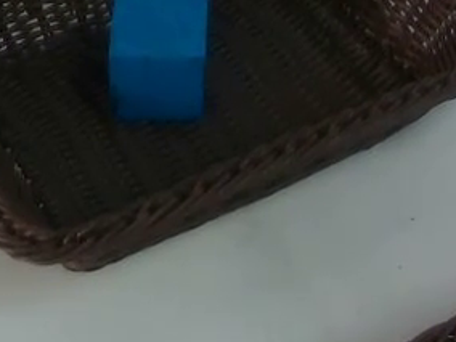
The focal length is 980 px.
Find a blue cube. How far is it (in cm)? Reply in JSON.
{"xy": [159, 50], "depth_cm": 49.4}
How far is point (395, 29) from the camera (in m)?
0.56
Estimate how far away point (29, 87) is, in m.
0.56
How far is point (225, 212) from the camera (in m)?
0.52
